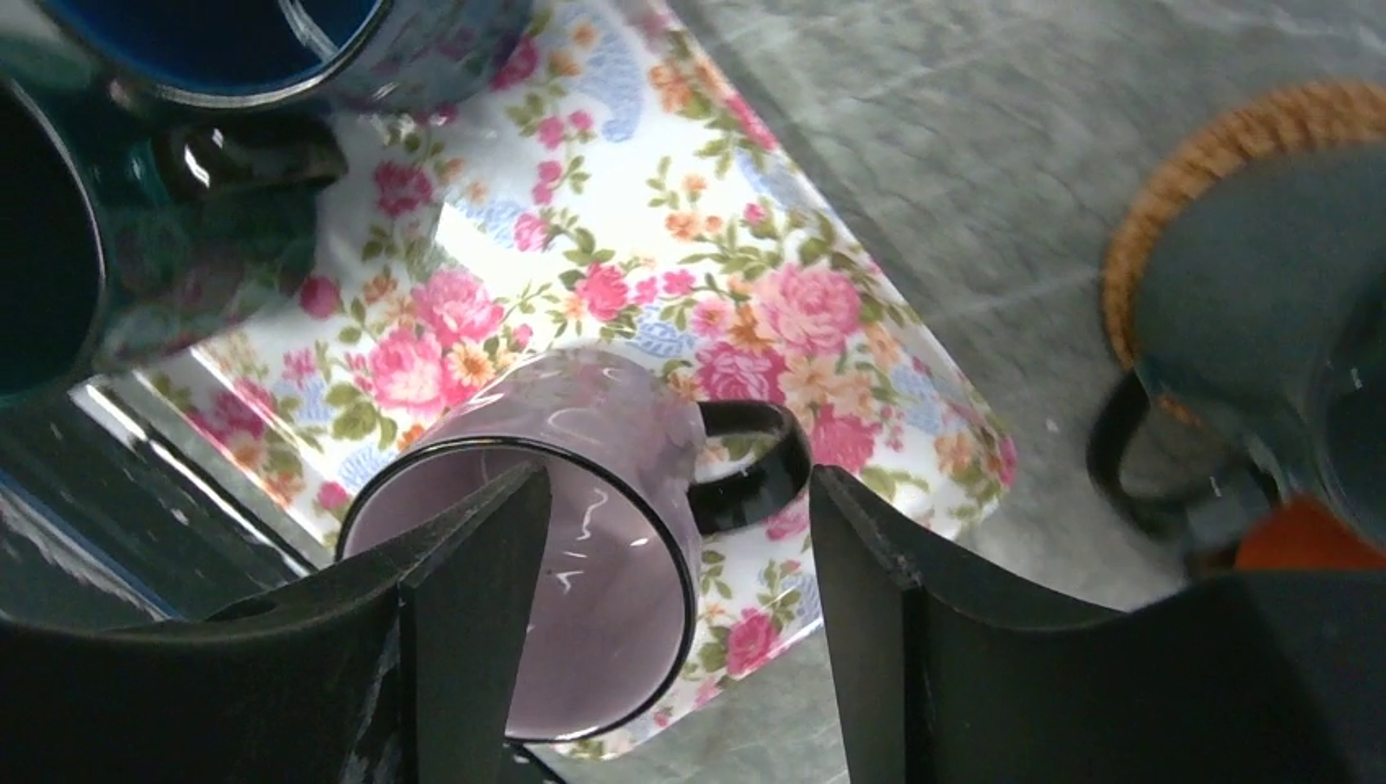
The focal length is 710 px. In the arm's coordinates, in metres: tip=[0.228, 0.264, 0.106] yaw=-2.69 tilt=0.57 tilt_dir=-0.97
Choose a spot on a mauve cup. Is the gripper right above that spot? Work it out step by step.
Mauve cup: pixel (579, 412)
Where the gripper would land: (718, 359)
Error right in the picture ≈ -0.028 m
Error up in the picture ≈ 0.005 m (measured parallel to the ground, though from here the point appears below the landing spot)
Picture right, in the arm's axes = (cos(yaw), sin(yaw)) = (cos(-2.69), sin(-2.69)) = (-0.900, -0.436)
Picture up, in the arm's axes = (-sin(yaw), cos(yaw)) = (0.436, -0.900)
Move = error right × picture right + error up × picture up = -0.028 × (-0.900, -0.436) + 0.005 × (0.436, -0.900) = (0.027, 0.008) m
Goal = tip + move = (0.228, 0.264) + (0.027, 0.008) = (0.255, 0.272) m
Length of the move = √(0.027² + 0.008²) = 0.028 m
Lined up (within 0.02 m)? 0.028 ≥ 0.02, so no
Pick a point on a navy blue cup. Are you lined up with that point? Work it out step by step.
Navy blue cup: pixel (368, 56)
Where the gripper would land: (718, 359)
Error right in the picture ≈ -0.063 m
Error up in the picture ≈ 0.084 m
Picture right, in the arm's axes = (cos(yaw), sin(yaw)) = (cos(-2.69), sin(-2.69)) = (-0.900, -0.436)
Picture up, in the arm's axes = (-sin(yaw), cos(yaw)) = (0.436, -0.900)
Move = error right × picture right + error up × picture up = -0.063 × (-0.900, -0.436) + 0.084 × (0.436, -0.900) = (0.093, -0.048) m
Goal = tip + move = (0.228, 0.264) + (0.093, -0.048) = (0.321, 0.216) m
Length of the move = √(0.093² + (-0.048)²) = 0.105 m
Lined up (within 0.02 m)? 0.105 ≥ 0.02, so no
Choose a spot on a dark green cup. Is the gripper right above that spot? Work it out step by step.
Dark green cup: pixel (156, 204)
Where the gripper would land: (718, 359)
Error right in the picture ≈ -0.126 m
Error up in the picture ≈ 0.054 m
Picture right, in the arm's axes = (cos(yaw), sin(yaw)) = (cos(-2.69), sin(-2.69)) = (-0.900, -0.436)
Picture up, in the arm's axes = (-sin(yaw), cos(yaw)) = (0.436, -0.900)
Move = error right × picture right + error up × picture up = -0.126 × (-0.900, -0.436) + 0.054 × (0.436, -0.900) = (0.137, 0.006) m
Goal = tip + move = (0.228, 0.264) + (0.137, 0.006) = (0.365, 0.270) m
Length of the move = √(0.137² + 0.006²) = 0.137 m
Lined up (within 0.02 m)? 0.137 ≥ 0.02, so no
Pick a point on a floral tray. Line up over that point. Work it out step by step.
Floral tray: pixel (589, 211)
Where the gripper would land: (718, 359)
Error right in the picture ≈ -0.042 m
Error up in the picture ≈ 0.049 m
Picture right, in the arm's axes = (cos(yaw), sin(yaw)) = (cos(-2.69), sin(-2.69)) = (-0.900, -0.436)
Picture up, in the arm's axes = (-sin(yaw), cos(yaw)) = (0.436, -0.900)
Move = error right × picture right + error up × picture up = -0.042 × (-0.900, -0.436) + 0.049 × (0.436, -0.900) = (0.059, -0.026) m
Goal = tip + move = (0.228, 0.264) + (0.059, -0.026) = (0.287, 0.238) m
Length of the move = √(0.059² + (-0.026)²) = 0.064 m
Lined up before moving (within 0.02 m)? 0.064 ≥ 0.02, so no
